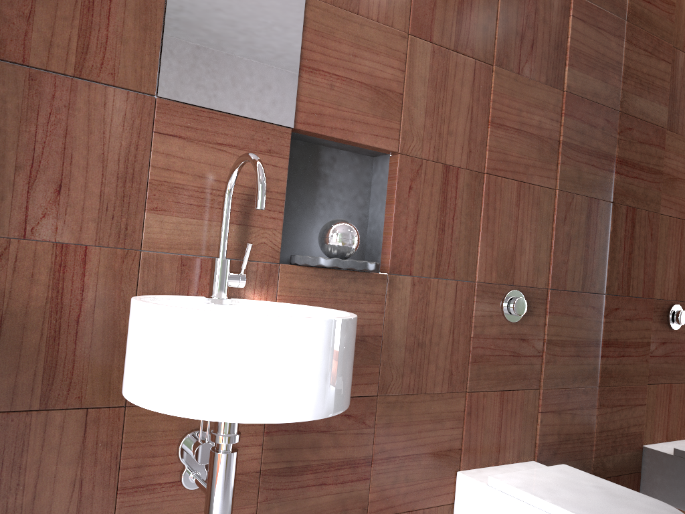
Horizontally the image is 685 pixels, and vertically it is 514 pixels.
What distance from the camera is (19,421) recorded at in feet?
3.61

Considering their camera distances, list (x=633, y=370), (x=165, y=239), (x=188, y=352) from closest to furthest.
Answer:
(x=188, y=352)
(x=165, y=239)
(x=633, y=370)

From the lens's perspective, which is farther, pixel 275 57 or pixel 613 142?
pixel 613 142

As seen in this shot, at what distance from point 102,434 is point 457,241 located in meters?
1.03

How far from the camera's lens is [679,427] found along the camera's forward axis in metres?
1.79

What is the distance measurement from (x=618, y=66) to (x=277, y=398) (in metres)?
1.77

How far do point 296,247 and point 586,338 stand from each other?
42.6 inches

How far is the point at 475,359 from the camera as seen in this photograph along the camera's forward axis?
172cm

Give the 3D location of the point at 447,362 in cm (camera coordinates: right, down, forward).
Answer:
(30, 30, 167)

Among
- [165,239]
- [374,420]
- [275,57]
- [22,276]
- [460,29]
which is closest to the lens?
[22,276]

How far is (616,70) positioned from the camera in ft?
6.69

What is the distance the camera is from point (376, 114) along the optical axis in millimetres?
1519

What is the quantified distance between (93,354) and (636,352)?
164cm

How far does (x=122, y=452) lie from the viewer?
120 cm

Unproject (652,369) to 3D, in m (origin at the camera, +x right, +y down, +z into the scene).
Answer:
(0.98, 0.36, 1.88)

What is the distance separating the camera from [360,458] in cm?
151

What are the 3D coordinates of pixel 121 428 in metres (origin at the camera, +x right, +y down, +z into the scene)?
(-0.45, 0.35, 1.20)

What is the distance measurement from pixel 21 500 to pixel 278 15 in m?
1.13

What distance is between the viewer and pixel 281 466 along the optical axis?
4.58 feet

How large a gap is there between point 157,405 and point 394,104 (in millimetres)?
981

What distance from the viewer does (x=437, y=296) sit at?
1.64 metres

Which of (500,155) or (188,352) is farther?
(500,155)
